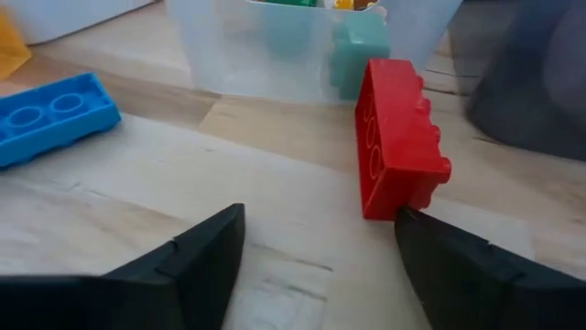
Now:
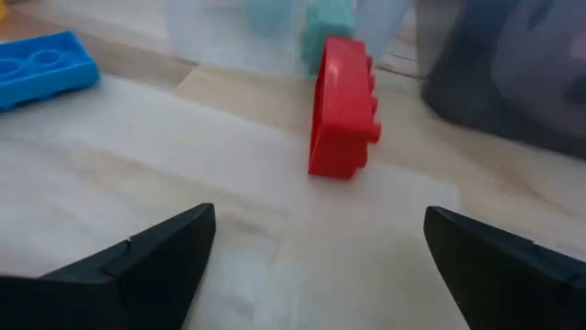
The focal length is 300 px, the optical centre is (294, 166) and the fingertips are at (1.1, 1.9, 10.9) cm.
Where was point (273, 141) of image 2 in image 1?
[311, 179]
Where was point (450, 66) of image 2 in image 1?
[500, 80]
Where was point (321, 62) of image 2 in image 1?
[362, 89]
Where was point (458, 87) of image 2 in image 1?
[511, 105]
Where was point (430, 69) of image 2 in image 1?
[476, 85]
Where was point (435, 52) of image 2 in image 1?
[480, 65]
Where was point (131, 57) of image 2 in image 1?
[150, 94]
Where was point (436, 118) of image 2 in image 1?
[482, 139]
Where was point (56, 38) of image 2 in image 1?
[77, 81]
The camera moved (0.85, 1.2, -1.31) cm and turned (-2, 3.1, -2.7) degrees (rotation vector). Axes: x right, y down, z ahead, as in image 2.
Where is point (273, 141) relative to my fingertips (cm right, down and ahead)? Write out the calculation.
Same point in image 1: (311, 179)
Lens distortion: small
With the camera's turn undone = (311, 179) rotated by (2, -3.1, 2.7) degrees = (294, 169)
Shift in y = 169 - 141 = 28 px
Pixels from centre = 169 - 166 = 3 px
Depth = (focal length × move down - pixels from centre × move ahead) / shift = (300 × 1.2 - 3 × (-1.31)) / 28 = (360 - (-3.93)) / 28 = 363.93 / 28 = 13.0 cm
Right of the camera = (x - centre x) × depth / focal length = (273 - 294) × 13.0 / 300 = -0.9 cm
Down from the camera = (y - centre y) × depth / focal length = (141 - 166) × 13.0 / 300 = -1.1 cm
From the fingertips = (right, down, depth) - fingertips = (-0.9, -1.1, 13.0) - (1.1, 1.9, 10.9) = (-2.0, -3.0, 2.1) cm
Would closing now pinch that exact spot? no
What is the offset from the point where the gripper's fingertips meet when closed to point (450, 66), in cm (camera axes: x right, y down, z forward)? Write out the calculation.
Same point in image 1: (500, 80)
Lens distortion: small
With the camera's turn undone = (500, 80) rotated by (2, -3.1, 2.7) degrees = (483, 81)
Shift in x = 483 - 450 = 33 px
Pixels from centre = 483 - 294 = 189 px
Depth = (focal length × move right - pixels from centre × move ahead) / shift = (300 × 0.85 - 189 × (-1.31)) / 33 = (255 - (-247.59)) / 33 = 502.59 / 33 = 15.2 cm
Right of the camera = (x - centre x) × depth / focal length = (450 - 294) × 15.2 / 300 = 7.9 cm
Down from the camera = (y - centre y) × depth / focal length = (66 - 166) × 15.2 / 300 = -5.1 cm
From the fingertips = (right, down, depth) - fingertips = (7.9, -5.1, 15.2) - (1.1, 1.9, 10.9) = (6.8, -7.0, 4.3) cm
Would closing now pinch that exact spot? no
